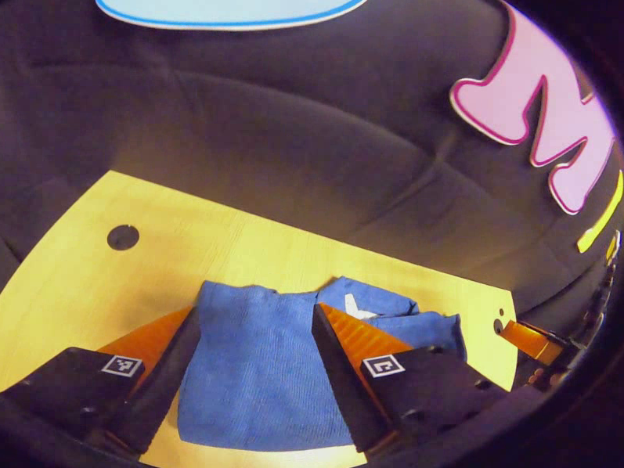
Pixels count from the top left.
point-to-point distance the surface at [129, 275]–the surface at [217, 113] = 11 inches
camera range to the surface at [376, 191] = 13 inches
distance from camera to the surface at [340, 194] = 14 inches
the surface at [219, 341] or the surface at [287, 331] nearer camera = the surface at [219, 341]
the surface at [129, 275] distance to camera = 11 inches
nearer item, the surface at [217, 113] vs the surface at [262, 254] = the surface at [217, 113]
